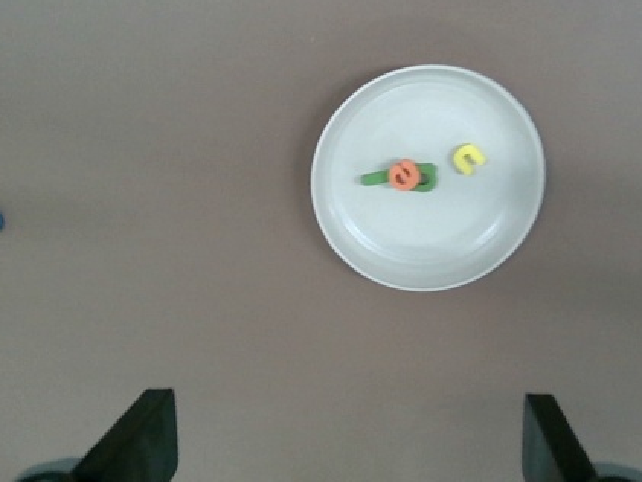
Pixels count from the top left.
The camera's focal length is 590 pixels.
the beige plate at (359,237) depth from viewpoint: 53 centimeters
